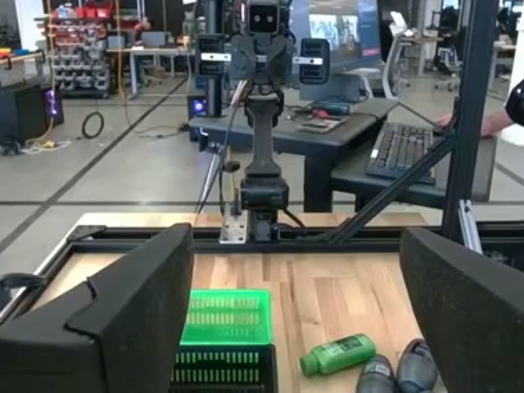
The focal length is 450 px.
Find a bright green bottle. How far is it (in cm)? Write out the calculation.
Position in the image: (338, 354)
Edges: (301, 367), (373, 343)
Span in pixels = sqrt((373 - 301)^2 + (367 - 343)^2) = 76 px
Actual span ≈ 9.5 cm
Distance = focal length * actual span / span in pixels = 450 * 9.5 / 76 = 56.2 cm
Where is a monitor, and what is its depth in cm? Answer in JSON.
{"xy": [334, 15], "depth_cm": 121.5}
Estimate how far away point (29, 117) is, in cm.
407.1
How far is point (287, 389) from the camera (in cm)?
54.2
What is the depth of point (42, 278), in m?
0.726
